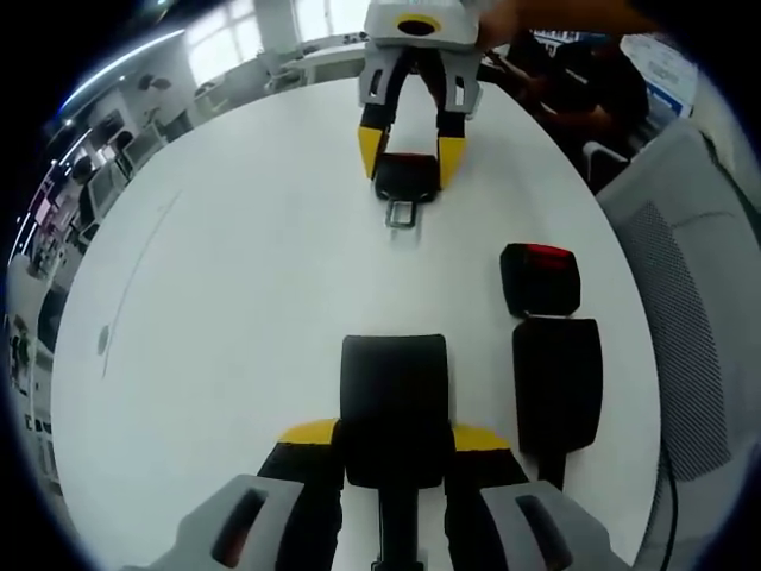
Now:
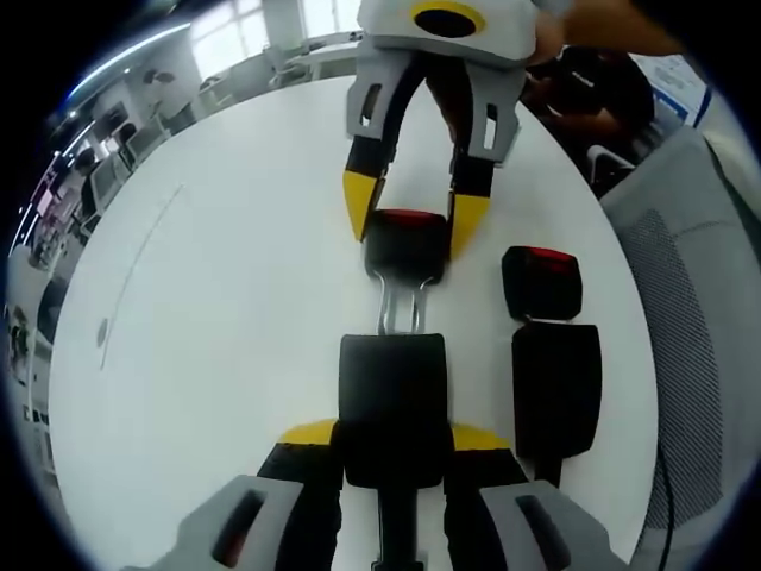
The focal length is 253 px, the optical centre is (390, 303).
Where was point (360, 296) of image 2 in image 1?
[360, 293]
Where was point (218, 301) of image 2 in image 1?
[218, 301]
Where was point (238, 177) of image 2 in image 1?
[236, 179]
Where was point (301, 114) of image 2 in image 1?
[298, 117]
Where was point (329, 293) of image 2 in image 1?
[329, 290]
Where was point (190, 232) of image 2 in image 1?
[190, 234]
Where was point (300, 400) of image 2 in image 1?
[301, 397]
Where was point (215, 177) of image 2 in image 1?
[214, 180]
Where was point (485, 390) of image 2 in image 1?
[487, 384]
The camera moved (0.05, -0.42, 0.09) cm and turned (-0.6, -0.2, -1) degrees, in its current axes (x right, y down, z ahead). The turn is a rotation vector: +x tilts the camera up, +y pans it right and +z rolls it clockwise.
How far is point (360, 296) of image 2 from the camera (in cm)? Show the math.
Match in image 1: (360, 293)
Lens distortion: small
Without the rotation = (360, 293) rotated by (0.6, 0.2, 1) degrees = (361, 290)
Shift in y = 290 - 296 = -6 px, too small to triangulate
Depth by eye: about 15.6 cm
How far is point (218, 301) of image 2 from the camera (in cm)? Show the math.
Match in image 1: (218, 301)
Lens distortion: too large to triangulate
Depth by eye: about 15.7 cm
